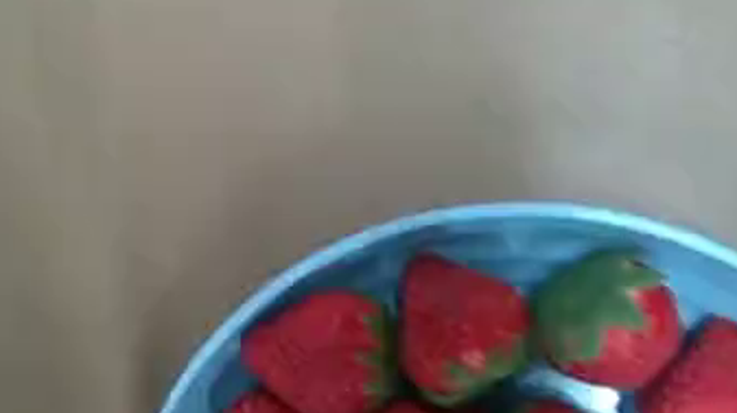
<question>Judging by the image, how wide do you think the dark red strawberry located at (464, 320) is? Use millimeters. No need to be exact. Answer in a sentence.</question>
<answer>Edge to edge, the dark red strawberry located at (464, 320) spans 28 mm.</answer>
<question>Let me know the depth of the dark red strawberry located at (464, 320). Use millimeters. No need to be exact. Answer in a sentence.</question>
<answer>The camera's distance to the dark red strawberry located at (464, 320) comes out to 188 mm.</answer>
